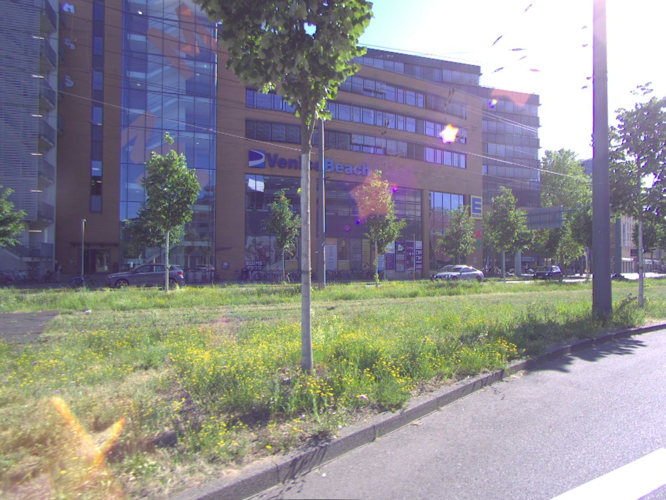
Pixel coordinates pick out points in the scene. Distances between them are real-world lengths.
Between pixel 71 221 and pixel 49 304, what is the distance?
90.2 ft

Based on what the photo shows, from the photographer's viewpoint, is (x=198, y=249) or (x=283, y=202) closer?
(x=283, y=202)

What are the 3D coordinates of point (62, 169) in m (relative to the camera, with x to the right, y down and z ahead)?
(-24.41, -6.95, 36.04)

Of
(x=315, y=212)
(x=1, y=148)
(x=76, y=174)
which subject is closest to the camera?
(x=1, y=148)

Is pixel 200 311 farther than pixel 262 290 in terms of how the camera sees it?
No

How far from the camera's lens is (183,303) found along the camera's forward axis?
47.9 ft

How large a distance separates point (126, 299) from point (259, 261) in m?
27.8

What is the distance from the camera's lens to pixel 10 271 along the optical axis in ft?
97.8

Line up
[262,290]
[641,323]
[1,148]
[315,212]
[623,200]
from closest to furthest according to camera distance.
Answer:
[641,323]
[623,200]
[262,290]
[1,148]
[315,212]

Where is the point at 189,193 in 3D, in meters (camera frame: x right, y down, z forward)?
(-6.31, -2.37, 17.72)

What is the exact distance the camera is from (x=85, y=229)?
3650cm

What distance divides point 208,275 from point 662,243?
50411 millimetres

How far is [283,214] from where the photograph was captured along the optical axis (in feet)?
106

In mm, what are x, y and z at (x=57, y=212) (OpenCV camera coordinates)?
(-24695, -3215, 35796)

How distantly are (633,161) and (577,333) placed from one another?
740 centimetres

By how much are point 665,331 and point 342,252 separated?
3735 cm

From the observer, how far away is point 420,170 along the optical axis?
50.6 metres

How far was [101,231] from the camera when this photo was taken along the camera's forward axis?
36.9 m

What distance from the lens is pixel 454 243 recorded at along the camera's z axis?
140ft

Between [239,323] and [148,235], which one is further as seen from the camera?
[148,235]

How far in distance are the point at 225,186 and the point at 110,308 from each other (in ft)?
94.2

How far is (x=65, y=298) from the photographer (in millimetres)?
14407

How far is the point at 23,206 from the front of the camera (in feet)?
100
